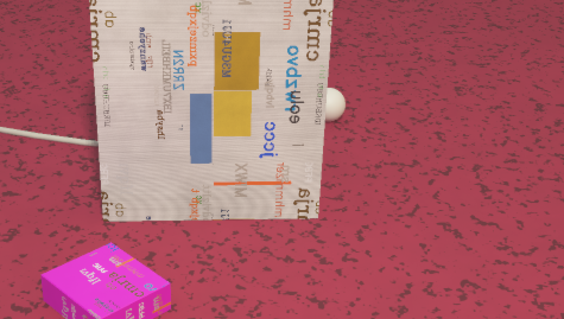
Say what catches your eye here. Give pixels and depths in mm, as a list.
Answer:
- box [210, 62]: 852 mm

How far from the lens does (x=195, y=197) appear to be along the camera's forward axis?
3.013 ft

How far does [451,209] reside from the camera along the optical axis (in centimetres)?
97.0

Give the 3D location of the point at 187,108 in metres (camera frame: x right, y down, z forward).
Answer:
(-0.087, -0.047, 0.872)

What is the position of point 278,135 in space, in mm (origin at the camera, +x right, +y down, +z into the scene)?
(-3, -22, 894)

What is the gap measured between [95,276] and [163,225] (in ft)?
0.45

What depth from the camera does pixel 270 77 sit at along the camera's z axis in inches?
34.04

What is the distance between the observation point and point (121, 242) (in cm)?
89.2

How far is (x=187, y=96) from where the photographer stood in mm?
866

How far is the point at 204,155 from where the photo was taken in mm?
897

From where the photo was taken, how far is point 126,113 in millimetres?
868

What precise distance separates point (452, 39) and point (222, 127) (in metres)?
0.60

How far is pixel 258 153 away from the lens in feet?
2.96
